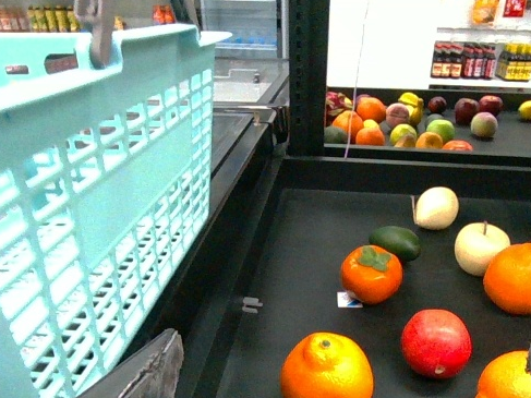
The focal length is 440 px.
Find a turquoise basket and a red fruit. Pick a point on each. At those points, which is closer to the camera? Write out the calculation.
Turquoise basket: pixel (76, 207), depth: about 23.8 cm
Red fruit: pixel (436, 341), depth: about 50.9 cm
Compare the depths: 23.8 < 50.9
Closer: turquoise basket
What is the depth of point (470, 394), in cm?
50.7
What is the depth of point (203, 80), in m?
0.416
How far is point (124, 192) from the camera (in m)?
0.292
